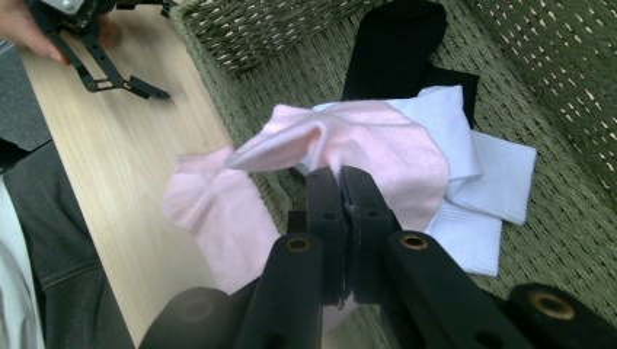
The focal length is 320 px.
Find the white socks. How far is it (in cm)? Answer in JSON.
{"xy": [494, 167], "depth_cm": 27.2}
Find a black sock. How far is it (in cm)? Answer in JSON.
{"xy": [396, 44], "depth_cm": 29.4}
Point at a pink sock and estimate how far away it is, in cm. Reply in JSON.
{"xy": [364, 143], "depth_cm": 13.4}
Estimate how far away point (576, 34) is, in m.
0.23
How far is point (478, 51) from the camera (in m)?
0.30
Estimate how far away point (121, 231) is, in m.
0.32
